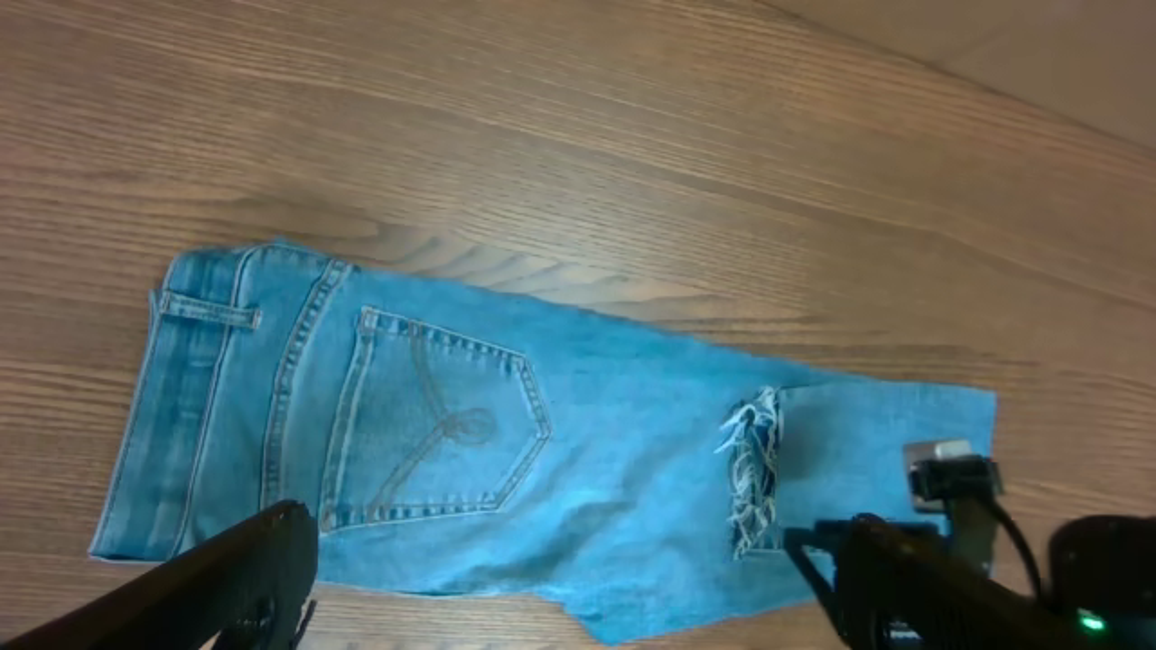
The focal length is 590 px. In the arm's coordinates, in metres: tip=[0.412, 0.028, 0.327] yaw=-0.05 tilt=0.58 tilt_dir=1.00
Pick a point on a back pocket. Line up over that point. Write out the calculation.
Back pocket: pixel (443, 427)
Spot straight below the gripper: (430, 389)
Offset right in the image: about 0.009 m
Offset up in the image: about -0.027 m
Image right, in the arm's axes = (cos(yaw), sin(yaw)) = (cos(-0.05), sin(-0.05)) = (0.999, -0.050)
Image up, in the arm's axes = (-sin(yaw), cos(yaw)) = (0.050, 0.999)
Move = offset right * image right + offset up * image up = 0.009 * (0.999, -0.050) + (-0.027) * (0.050, 0.999) = (0.008, -0.027) m
Goal = tip + move = (0.412, 0.028) + (0.008, -0.027) = (0.420, 0.001) m
Length of the move = sqrt(0.008^2 + (-0.027)^2) = 0.028 m
Lined up to begin with (within 0.02 m)? 0.028 >= 0.02, so no
